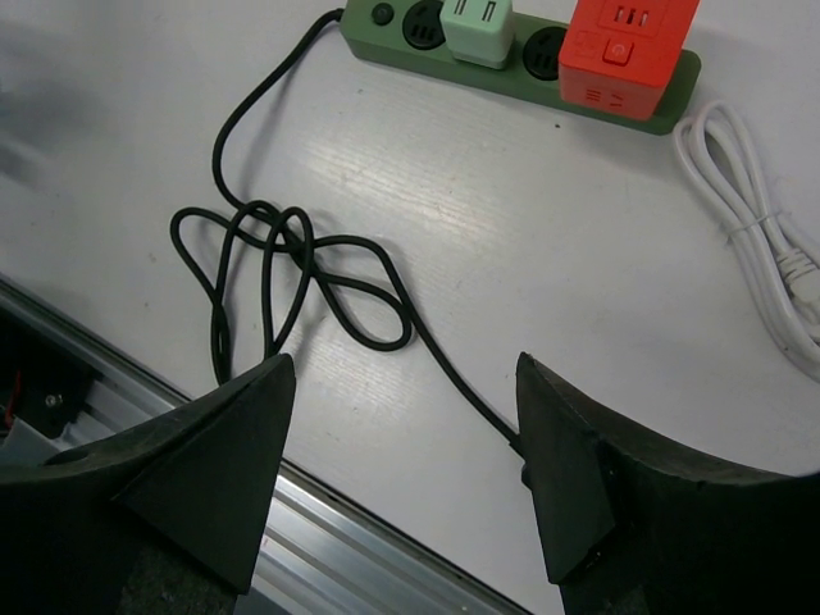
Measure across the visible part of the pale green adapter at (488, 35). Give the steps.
Actual span ≈ 4.3 cm
Edges: (445, 35), (514, 35)
Span in pixels = 514 - 445 = 69 px
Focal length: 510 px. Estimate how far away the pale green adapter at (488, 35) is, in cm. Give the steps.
Distance = focal length * actual span / span in pixels = 510 * 4.3 / 69 = 31.8 cm
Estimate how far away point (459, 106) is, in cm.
37.5
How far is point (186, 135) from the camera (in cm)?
42.6
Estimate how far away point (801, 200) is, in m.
0.323
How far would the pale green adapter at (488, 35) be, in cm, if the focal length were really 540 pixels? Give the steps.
Distance = focal length * actual span / span in pixels = 540 * 4.3 / 69 = 33.7 cm
